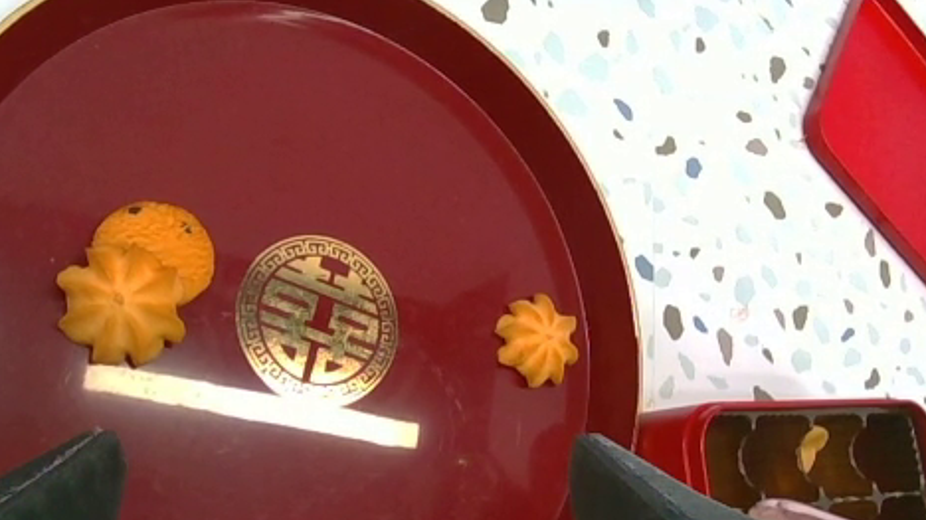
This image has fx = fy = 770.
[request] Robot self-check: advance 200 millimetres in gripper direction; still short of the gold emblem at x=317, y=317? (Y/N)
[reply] N
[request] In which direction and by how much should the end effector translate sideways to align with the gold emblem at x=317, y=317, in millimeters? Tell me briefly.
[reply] Maybe 19 millimetres left.
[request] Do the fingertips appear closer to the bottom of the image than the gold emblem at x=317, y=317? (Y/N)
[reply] Y.
